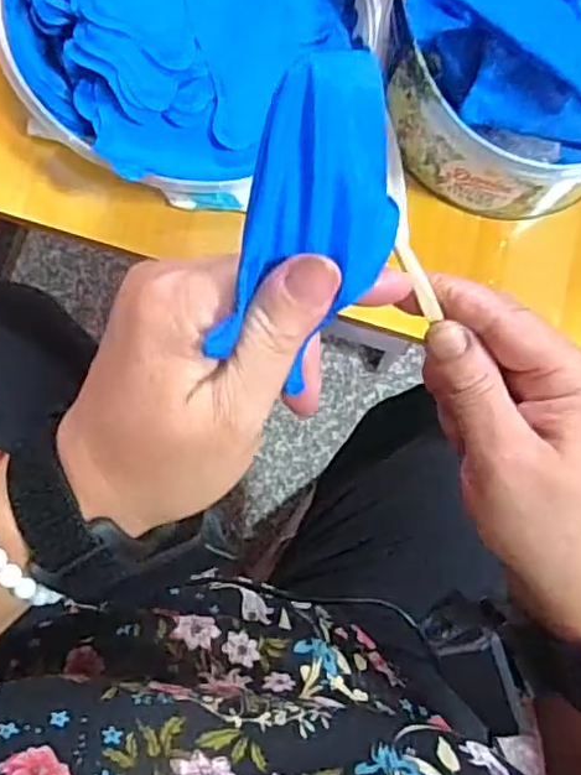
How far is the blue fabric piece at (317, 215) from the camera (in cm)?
21.8
